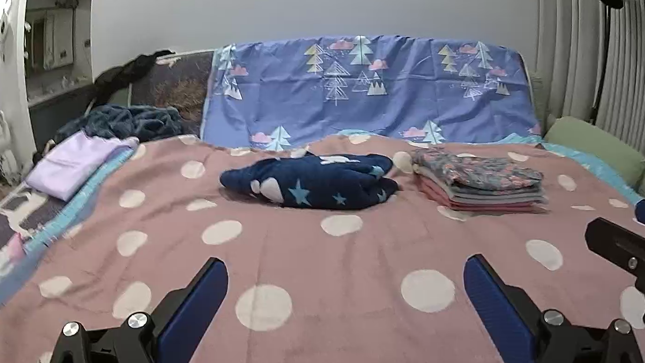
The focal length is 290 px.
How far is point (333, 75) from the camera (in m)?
1.12
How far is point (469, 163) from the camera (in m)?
0.57
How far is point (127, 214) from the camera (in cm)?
49.0
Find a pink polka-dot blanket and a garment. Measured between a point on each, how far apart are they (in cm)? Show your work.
Pink polka-dot blanket: at (347, 348), depth ≈ 25.9 cm
Garment: at (344, 182), depth ≈ 53.2 cm
Gap across the image ≈ 16.6 cm
Depth gap = 53.2 - 25.9 = 27.3 cm
Distance = √(gap across the image² + depth gap²) = √(16.6² + 27.3²) = 32.0 cm
